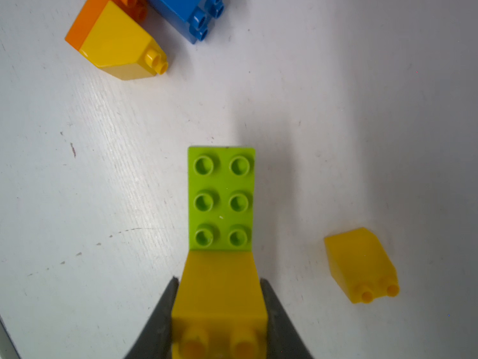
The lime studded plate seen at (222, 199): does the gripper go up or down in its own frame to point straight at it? Up.
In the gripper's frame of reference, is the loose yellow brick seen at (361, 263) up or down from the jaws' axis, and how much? Down 3.0 centimeters.
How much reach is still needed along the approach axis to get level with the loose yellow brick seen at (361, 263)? 4.1 centimeters.
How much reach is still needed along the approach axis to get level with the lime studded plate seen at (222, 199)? 2.2 centimeters.
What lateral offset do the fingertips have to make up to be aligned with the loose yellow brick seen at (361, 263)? Right 9.7 centimeters.
